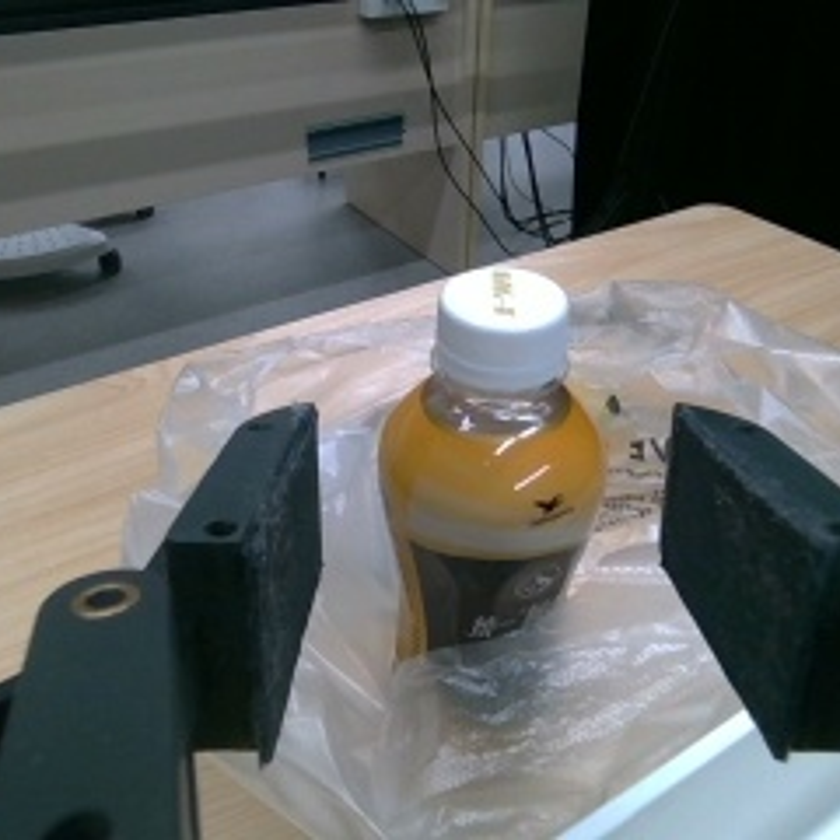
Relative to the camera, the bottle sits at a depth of eighteen centimetres.
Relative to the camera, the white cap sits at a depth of seventeen centimetres.
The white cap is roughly three centimetres across.
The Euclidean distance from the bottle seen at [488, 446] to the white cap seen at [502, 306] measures three centimetres.
